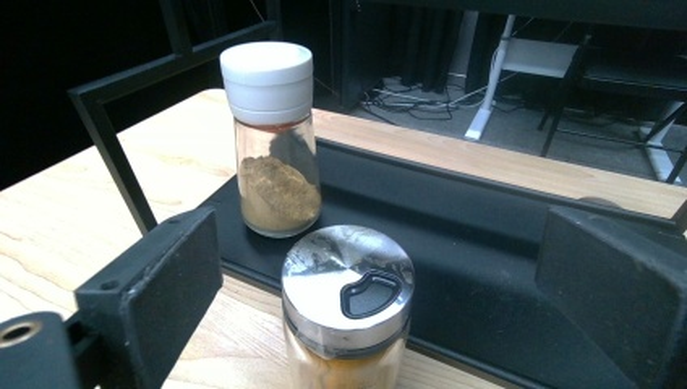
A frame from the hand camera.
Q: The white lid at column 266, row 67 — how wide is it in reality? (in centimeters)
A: 5.1
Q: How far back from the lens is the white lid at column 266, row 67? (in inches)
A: 7.7
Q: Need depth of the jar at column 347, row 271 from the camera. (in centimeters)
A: 13.4
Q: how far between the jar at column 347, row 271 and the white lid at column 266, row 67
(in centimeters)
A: 12.6
